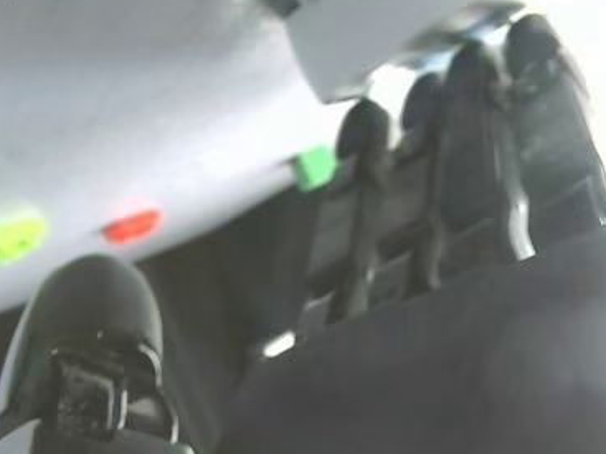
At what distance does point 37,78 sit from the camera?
6.10 inches

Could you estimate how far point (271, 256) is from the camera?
83.4 cm

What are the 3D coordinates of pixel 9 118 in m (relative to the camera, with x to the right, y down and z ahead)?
(-0.087, -0.033, 0.173)

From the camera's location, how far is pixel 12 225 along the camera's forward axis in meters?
0.298

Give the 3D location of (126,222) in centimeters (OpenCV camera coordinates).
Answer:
(-13.3, -0.4, 43.7)

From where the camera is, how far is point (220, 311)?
845 millimetres

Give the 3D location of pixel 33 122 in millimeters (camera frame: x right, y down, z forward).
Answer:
(-84, -33, 184)

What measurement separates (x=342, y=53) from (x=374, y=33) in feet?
0.044

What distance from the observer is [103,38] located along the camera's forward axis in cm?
14.8

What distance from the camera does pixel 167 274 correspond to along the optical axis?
82.9cm

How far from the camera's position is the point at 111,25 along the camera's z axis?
14.4 centimetres

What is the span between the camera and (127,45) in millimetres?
159

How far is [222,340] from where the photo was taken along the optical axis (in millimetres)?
832

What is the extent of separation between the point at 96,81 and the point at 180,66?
2.8 cm
